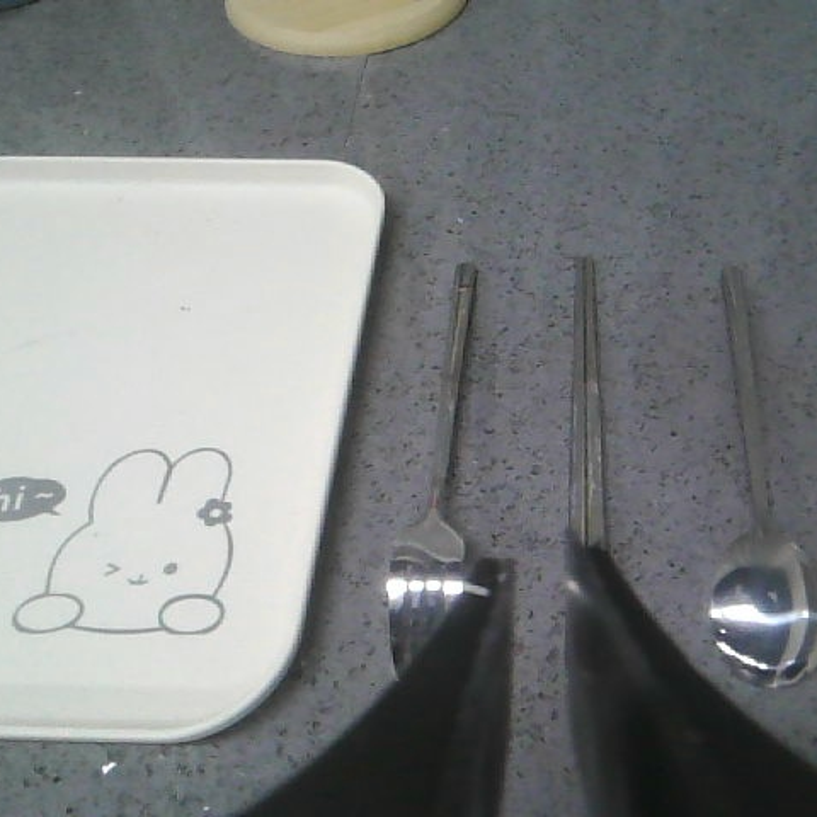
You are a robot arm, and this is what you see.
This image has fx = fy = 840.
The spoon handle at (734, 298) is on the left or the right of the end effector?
Right
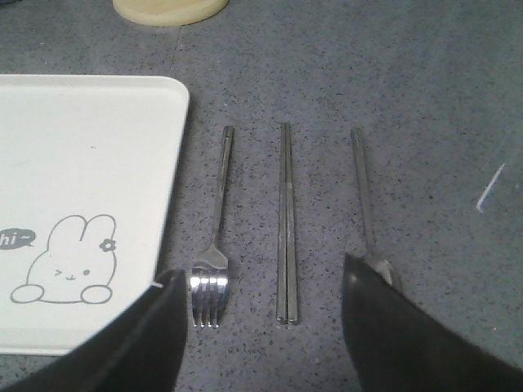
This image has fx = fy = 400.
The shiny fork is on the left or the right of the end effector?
Left
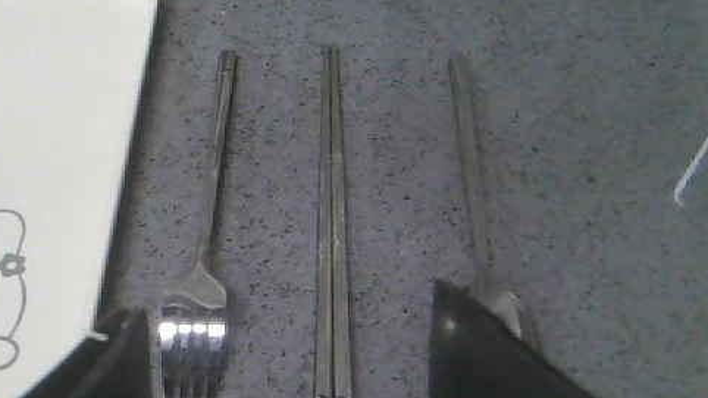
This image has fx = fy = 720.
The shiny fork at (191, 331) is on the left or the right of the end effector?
Left
